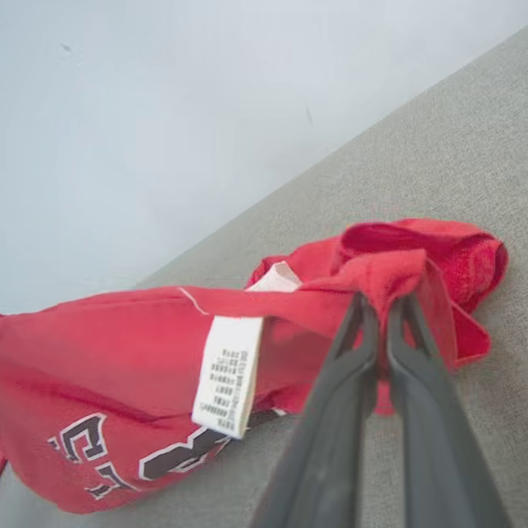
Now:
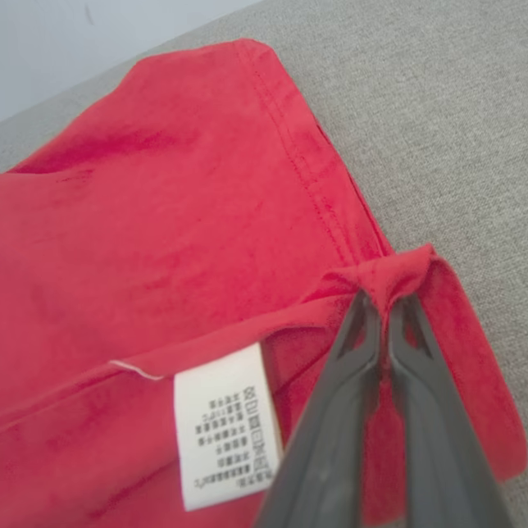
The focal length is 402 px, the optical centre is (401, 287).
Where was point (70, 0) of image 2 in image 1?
[299, 108]
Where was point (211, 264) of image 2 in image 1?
hidden
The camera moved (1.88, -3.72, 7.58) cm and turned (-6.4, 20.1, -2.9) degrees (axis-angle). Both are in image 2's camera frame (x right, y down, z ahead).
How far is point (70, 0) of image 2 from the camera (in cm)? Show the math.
In image 1: (299, 108)
Lens distortion: too large to triangulate
Depth ≈ 37.8 cm
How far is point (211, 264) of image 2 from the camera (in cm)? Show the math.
In image 1: hidden, so can't triangulate
Depth ≈ 15.2 cm
